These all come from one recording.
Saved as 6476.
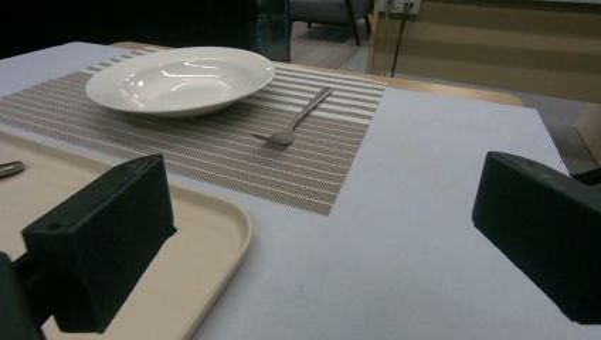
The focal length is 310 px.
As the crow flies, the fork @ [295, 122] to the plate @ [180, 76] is 8 inches.
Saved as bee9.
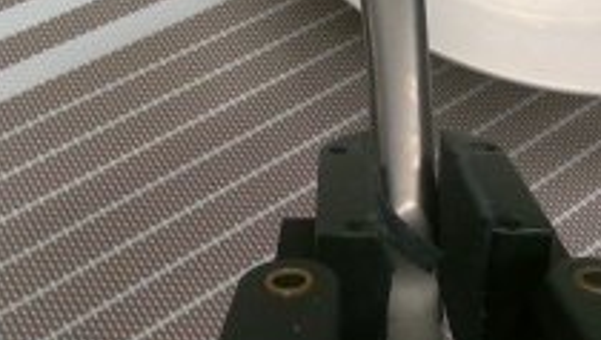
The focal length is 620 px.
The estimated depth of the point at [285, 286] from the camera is 3 inches.
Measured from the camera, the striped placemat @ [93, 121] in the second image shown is 8 inches away.
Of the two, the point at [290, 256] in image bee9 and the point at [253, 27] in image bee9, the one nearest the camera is the point at [290, 256] in image bee9.
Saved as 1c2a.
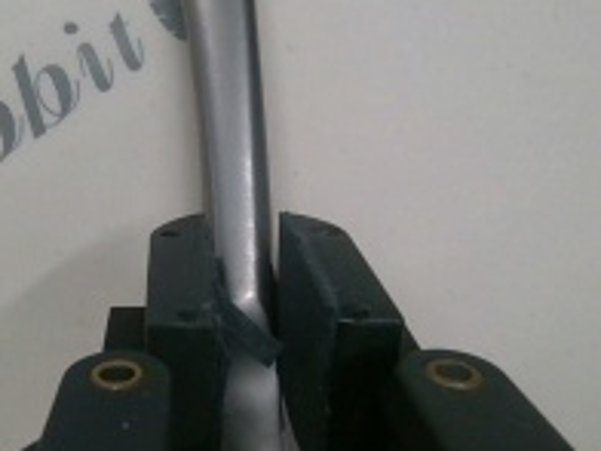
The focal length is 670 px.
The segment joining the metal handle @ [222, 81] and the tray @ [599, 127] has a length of 3 inches.
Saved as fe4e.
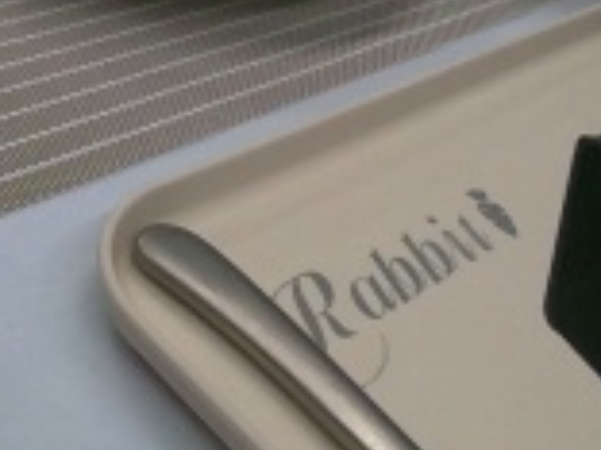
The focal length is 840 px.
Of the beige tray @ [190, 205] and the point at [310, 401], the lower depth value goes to the point at [310, 401].
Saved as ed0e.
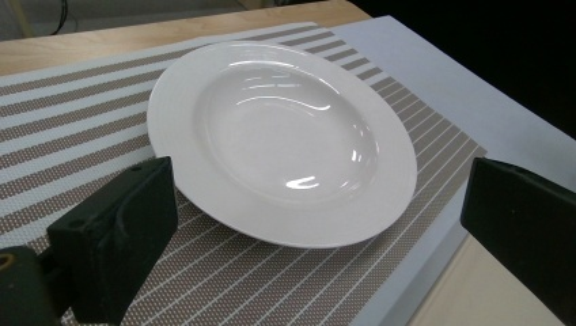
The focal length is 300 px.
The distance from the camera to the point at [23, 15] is 45 inches.
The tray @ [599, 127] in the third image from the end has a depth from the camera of 6 inches.
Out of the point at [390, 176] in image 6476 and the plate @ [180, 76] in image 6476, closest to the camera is the point at [390, 176] in image 6476.
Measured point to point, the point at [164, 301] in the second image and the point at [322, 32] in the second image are 4 inches apart.
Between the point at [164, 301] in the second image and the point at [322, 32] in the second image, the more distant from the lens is the point at [322, 32] in the second image.
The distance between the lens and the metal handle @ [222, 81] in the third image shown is 5 inches.
